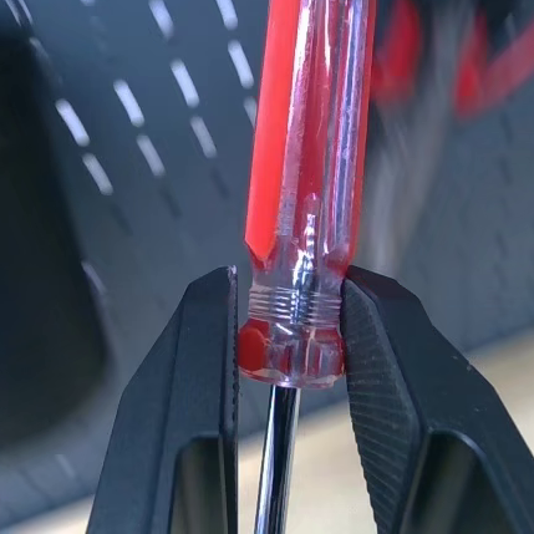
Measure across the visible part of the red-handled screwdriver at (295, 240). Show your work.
Real span ≈ 2.2 cm
Endpoints: (245, 235), (355, 246)
Span in the image = sqrt((355 - 245)^2 + (246 - 235)^2) = 111 px
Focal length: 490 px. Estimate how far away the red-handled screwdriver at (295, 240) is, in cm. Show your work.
Depth = focal length * real span / span in the image = 490 * 2.2 / 111 = 9.7 cm
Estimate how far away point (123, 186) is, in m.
0.208
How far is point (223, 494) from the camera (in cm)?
6.2
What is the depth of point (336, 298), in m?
0.092
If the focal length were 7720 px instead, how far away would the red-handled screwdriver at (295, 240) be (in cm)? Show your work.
Depth = focal length * real span / span in the image = 7720 * 2.2 / 111 = 153.0 cm
